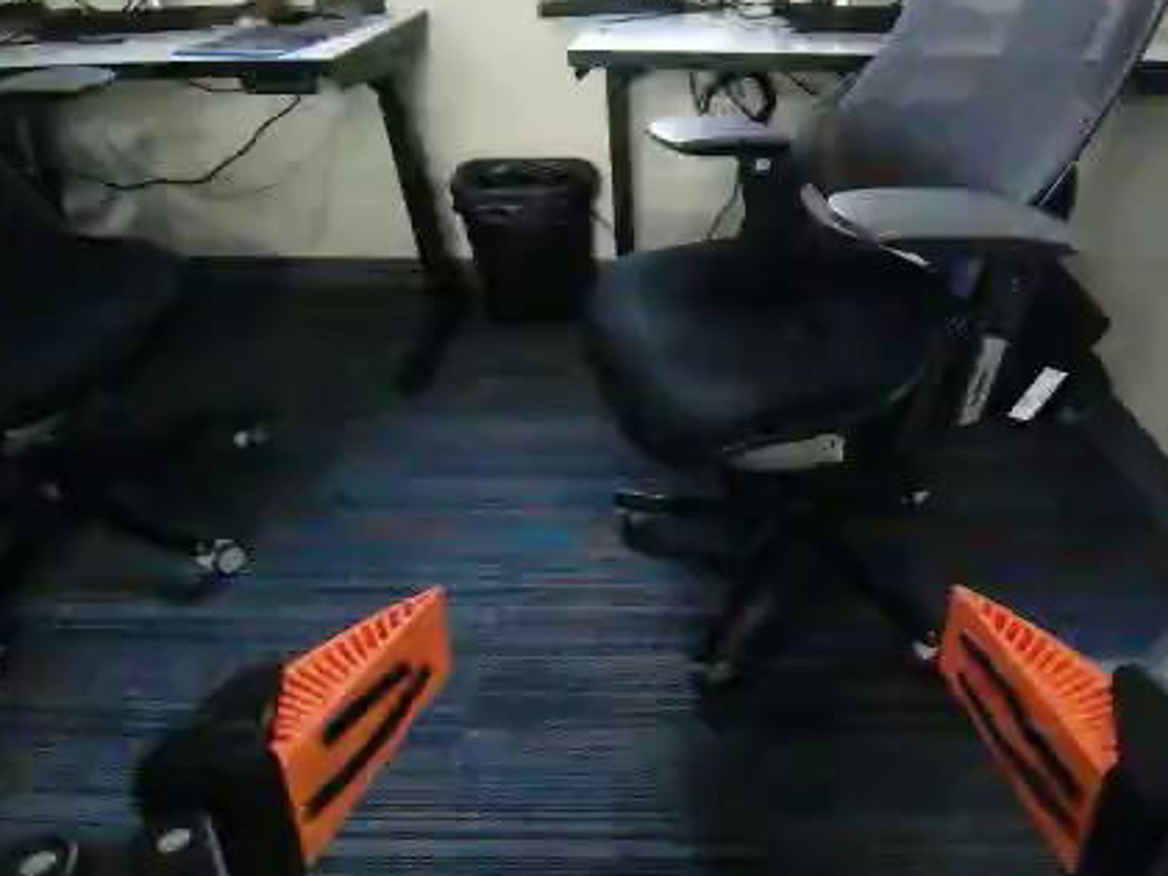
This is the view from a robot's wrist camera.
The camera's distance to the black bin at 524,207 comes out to 1.72 meters.
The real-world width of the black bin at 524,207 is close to 0.32 meters.
